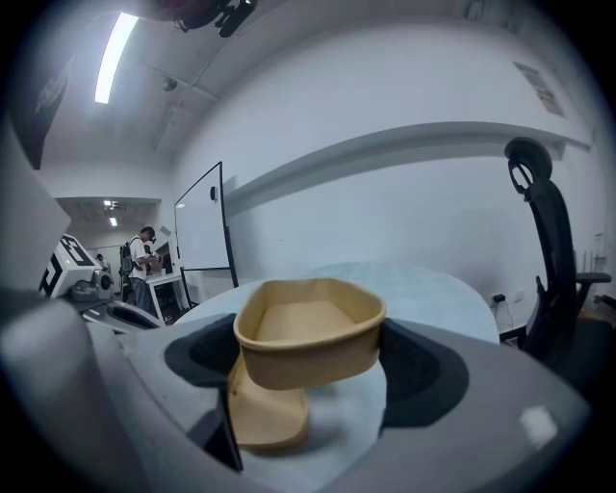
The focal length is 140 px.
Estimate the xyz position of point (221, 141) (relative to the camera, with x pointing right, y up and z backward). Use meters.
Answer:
(-0.952, 1.138, -1.228)

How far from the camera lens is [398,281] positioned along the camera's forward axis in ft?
1.536

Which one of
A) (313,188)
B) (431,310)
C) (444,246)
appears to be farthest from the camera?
(313,188)

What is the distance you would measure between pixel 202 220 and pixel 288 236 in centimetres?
87.1

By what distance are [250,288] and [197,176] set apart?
1766 millimetres

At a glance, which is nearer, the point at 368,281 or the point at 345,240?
the point at 368,281

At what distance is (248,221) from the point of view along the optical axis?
131.2 cm

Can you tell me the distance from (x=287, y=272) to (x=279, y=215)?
1.564 ft

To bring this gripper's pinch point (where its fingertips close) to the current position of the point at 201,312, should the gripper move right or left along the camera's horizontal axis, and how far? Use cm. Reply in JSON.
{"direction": "left", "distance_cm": 39.5}

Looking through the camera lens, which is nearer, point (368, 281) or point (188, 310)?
point (368, 281)

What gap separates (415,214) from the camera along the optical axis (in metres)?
0.740

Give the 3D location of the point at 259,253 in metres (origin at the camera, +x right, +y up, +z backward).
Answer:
(-0.463, -0.071, -1.293)

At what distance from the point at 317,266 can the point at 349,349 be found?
99.6 centimetres

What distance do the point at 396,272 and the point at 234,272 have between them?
3.573ft

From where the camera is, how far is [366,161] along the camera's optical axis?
82.8cm

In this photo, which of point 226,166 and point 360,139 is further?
point 226,166

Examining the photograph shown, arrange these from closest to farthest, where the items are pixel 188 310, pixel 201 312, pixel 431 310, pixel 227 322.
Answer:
pixel 227 322 < pixel 431 310 < pixel 201 312 < pixel 188 310

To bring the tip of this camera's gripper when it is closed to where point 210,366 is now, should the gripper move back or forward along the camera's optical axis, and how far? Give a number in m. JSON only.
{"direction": "back", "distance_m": 0.059}

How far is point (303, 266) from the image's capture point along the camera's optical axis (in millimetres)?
1101

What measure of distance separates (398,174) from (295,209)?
75.3cm

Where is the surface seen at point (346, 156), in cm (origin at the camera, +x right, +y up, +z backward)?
(24.5, 60.6, -87.7)

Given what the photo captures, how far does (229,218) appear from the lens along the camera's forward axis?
1.435m

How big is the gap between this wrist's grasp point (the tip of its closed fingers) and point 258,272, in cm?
132.2

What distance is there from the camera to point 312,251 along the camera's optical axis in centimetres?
105.9

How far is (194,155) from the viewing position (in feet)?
5.030

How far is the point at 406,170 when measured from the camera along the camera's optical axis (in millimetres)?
731

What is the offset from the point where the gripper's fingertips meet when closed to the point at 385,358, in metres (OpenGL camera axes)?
(0.051, -0.012, 0.041)
